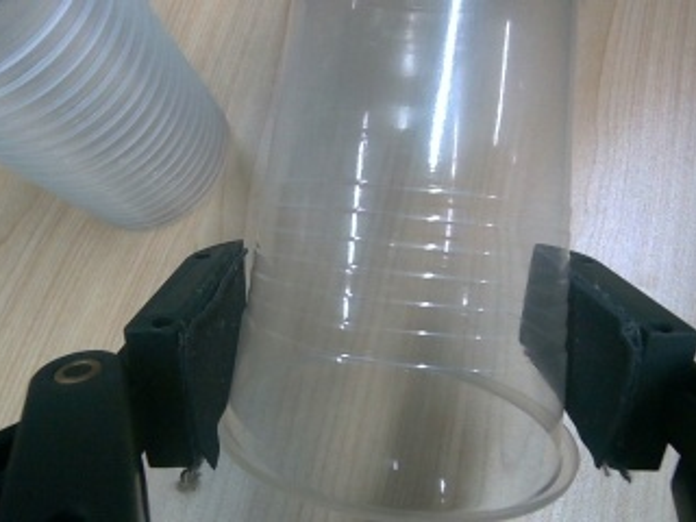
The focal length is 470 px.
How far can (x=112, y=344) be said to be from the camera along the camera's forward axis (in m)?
0.181

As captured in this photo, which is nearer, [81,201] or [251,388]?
[251,388]

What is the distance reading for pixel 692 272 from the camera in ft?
0.518

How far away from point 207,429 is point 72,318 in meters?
0.141

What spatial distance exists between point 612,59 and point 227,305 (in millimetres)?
180

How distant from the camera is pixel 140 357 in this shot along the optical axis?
69 mm

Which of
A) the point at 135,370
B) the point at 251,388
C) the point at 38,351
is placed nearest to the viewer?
the point at 135,370

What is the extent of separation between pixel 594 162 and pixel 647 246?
0.116 feet

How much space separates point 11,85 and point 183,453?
0.098 meters

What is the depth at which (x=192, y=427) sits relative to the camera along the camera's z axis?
0.072 m

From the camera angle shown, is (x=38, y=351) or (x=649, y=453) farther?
(x=38, y=351)

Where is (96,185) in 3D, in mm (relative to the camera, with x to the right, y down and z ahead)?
(-84, -25, 156)

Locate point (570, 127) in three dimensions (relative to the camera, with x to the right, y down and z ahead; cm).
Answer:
(8.3, -5.0, 17.5)

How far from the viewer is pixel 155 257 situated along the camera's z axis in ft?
0.621

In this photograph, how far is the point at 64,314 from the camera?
0.619ft

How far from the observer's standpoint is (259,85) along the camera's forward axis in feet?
0.674

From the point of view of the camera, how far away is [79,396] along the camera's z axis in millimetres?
62
